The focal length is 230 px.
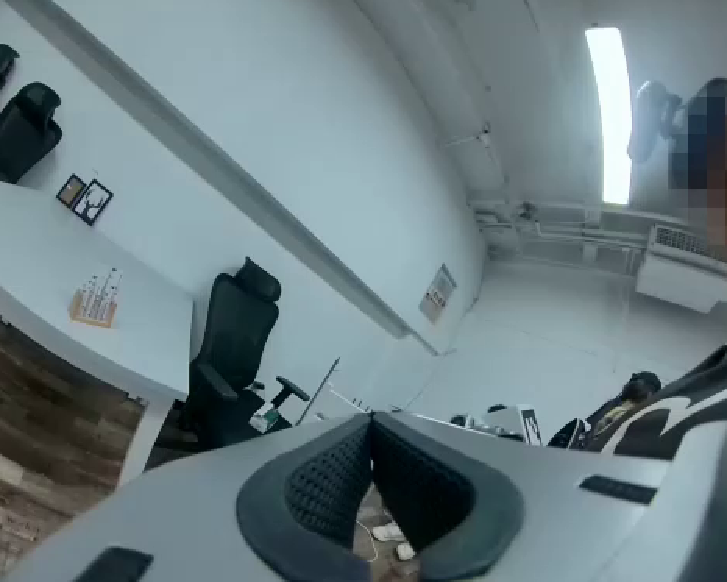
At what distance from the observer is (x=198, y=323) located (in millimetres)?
1187

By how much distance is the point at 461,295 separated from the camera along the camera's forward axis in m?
2.51

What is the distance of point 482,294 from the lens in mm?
2654

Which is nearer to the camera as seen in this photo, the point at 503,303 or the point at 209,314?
the point at 209,314

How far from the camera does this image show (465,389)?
6.884 ft

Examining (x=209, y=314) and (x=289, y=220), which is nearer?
(x=209, y=314)

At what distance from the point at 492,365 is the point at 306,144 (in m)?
2.42

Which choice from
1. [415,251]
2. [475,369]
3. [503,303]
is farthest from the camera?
[503,303]

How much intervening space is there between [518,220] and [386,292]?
167.7cm

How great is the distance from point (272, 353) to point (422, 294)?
1.34 meters

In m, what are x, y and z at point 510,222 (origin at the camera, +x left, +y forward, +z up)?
(-1.559, 2.219, 0.752)

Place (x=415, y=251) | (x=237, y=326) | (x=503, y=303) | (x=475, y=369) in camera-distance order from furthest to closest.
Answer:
(x=503, y=303)
(x=475, y=369)
(x=415, y=251)
(x=237, y=326)

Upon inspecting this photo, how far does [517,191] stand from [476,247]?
778mm

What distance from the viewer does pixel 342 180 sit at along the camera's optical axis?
142.9cm

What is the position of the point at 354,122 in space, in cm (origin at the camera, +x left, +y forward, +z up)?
(6.3, 139.7, 112.5)

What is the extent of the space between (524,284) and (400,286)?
63.66 inches

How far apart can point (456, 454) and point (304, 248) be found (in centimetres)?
154.0

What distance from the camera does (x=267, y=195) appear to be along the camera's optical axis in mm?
1240

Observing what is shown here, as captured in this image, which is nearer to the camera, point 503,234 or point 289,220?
point 289,220

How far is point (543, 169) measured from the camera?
5.295 ft

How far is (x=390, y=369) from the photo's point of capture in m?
2.15

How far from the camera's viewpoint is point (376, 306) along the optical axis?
196.7 cm

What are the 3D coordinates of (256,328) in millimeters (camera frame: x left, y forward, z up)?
(614, 1276, -210)
